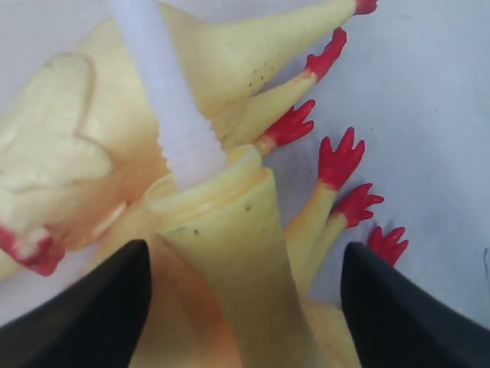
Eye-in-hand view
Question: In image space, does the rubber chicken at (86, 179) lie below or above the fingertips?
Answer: In the picture, the rubber chicken at (86, 179) is above the fingertips.

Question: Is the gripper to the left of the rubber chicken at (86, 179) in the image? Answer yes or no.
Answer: No

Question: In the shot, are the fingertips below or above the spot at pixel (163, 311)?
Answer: In the shot, the fingertips are above the spot at pixel (163, 311).

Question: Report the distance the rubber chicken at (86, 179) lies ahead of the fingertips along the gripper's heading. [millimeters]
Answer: 15mm forward.

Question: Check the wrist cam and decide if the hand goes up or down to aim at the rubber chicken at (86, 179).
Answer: Go up to aim at the rubber chicken at (86, 179).

